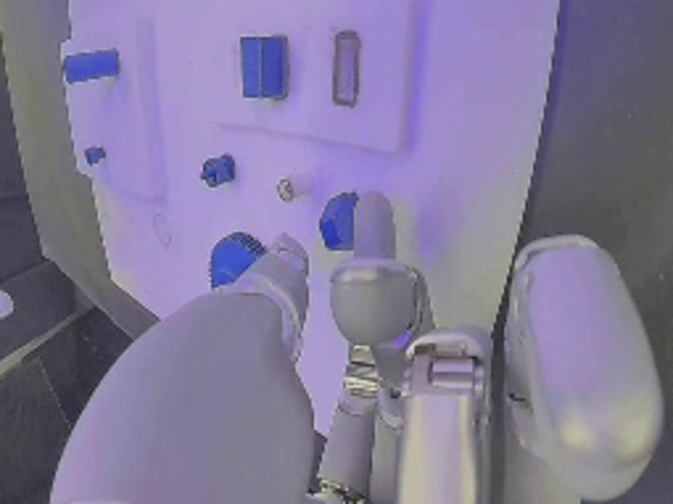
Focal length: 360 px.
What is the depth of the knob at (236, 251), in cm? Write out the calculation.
Real size ≈ 3.5 cm
Endpoints: (211, 277), (252, 236)
Apparent size = √((252 − 211)² + (277 − 236)²) = 58 px
Distance = focal length × real size / apparent size = 360 × 3.5 / 58 = 21.7 cm
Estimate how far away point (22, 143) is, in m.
0.484
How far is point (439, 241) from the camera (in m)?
0.150
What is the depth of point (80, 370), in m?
0.937
